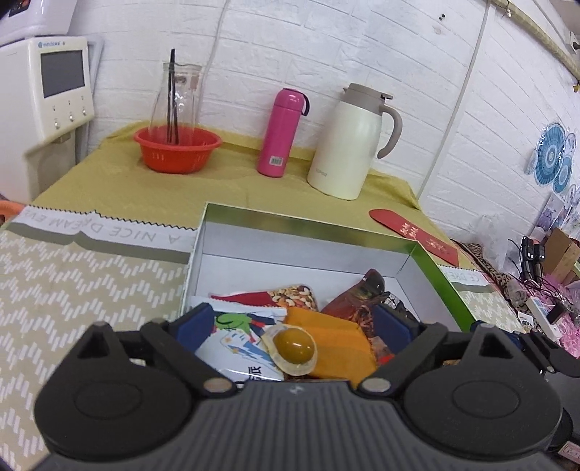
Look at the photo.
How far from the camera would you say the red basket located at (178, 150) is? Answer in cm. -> Around 42.2cm.
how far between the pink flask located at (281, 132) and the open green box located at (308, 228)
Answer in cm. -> Around 32.3cm.
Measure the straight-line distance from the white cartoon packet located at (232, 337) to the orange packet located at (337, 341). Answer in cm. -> Around 8.0cm.
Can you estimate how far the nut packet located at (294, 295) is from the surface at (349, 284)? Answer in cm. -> Around 9.4cm.
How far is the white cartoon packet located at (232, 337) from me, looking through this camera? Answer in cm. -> Around 18.4cm.
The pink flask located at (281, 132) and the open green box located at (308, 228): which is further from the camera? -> The pink flask.
